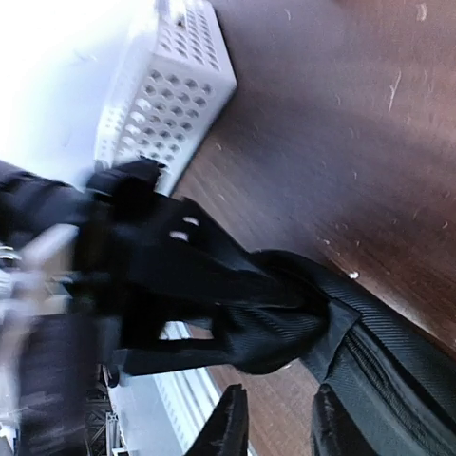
In which direction and by how much should the end effector translate sideways to align with the white perforated basket at pixel x=175, y=81? (in centimetres)

Left: 8.0 centimetres

What's the depth to the white perforated basket at pixel x=175, y=81? (in centimetres)

23.0 centimetres

In the camera on the hand, the white perforated basket at pixel x=175, y=81 is how much up or down from the gripper center line? (in centimetres)

Up: 10.0 centimetres

